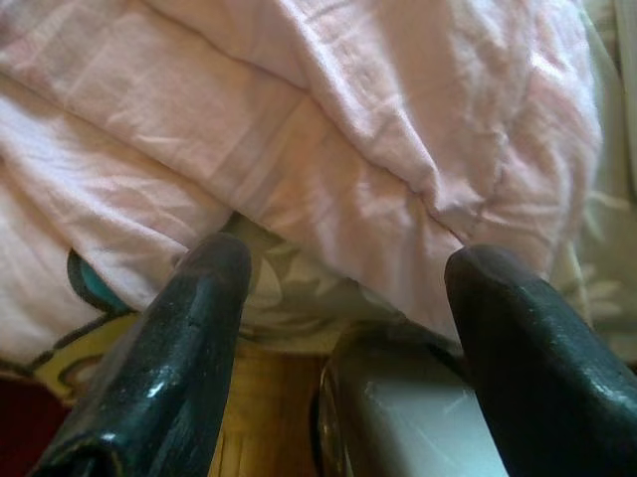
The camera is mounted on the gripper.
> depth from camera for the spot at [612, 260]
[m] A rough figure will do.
0.19 metres.
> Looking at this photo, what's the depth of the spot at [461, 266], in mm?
93 millimetres.
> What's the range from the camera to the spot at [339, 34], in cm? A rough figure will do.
14 centimetres.
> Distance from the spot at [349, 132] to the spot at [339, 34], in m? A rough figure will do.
0.03 metres.
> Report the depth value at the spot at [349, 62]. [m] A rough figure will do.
0.14 metres.
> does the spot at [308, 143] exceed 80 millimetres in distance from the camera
Yes.
